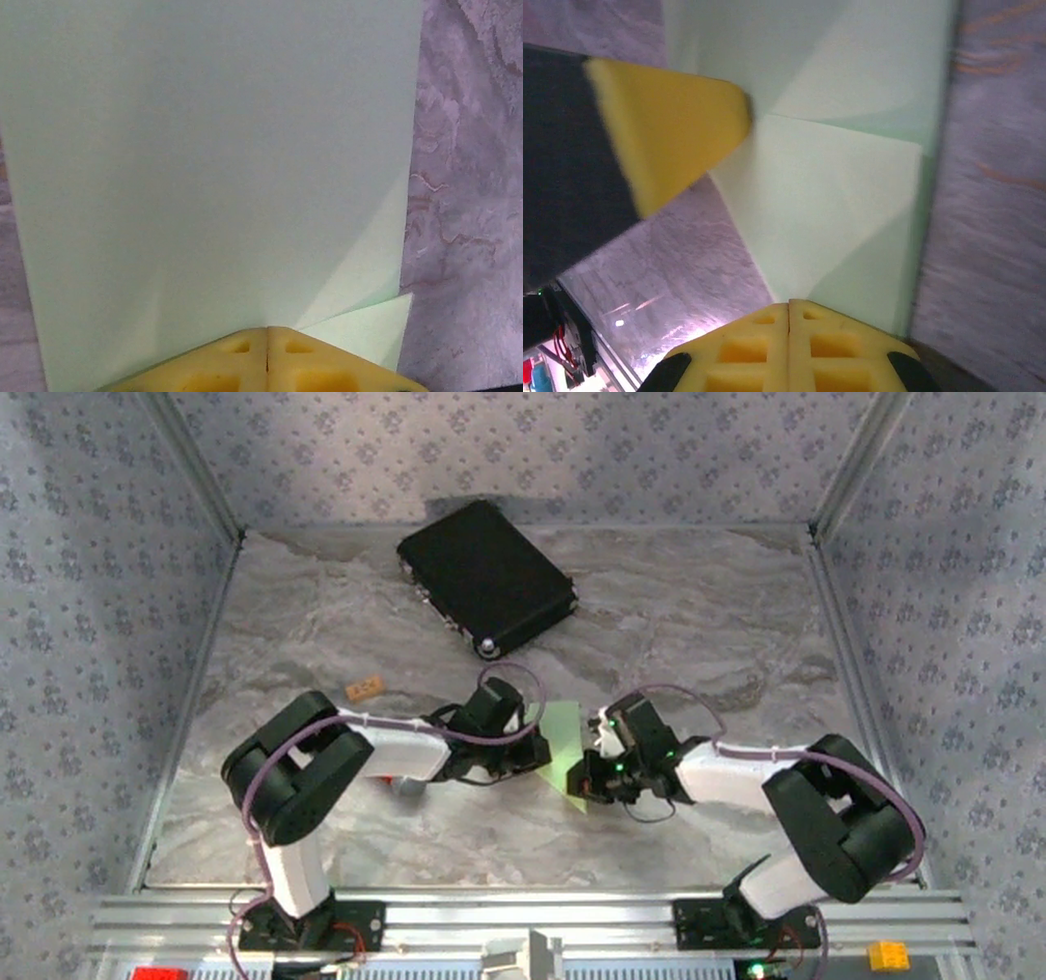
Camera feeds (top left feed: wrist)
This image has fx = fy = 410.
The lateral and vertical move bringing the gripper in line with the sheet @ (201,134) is 11 millimetres left and 50 millimetres up.
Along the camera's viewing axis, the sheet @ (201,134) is 73 millimetres out.
